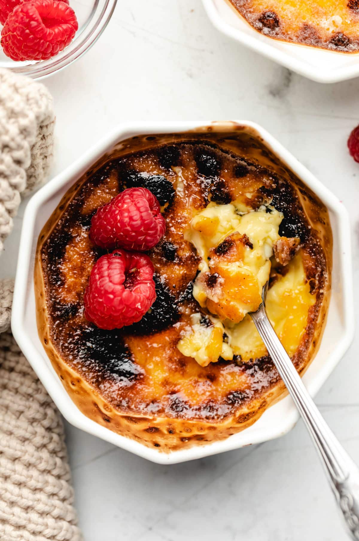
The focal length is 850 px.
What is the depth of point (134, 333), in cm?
26.7
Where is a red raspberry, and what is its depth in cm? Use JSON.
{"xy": [119, 289], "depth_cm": 24.4}
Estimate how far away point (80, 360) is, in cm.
26.5
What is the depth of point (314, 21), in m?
0.282
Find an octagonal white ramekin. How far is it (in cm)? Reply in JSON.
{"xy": [276, 413], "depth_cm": 26.2}
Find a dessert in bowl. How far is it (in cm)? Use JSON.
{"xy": [185, 328], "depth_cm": 26.8}
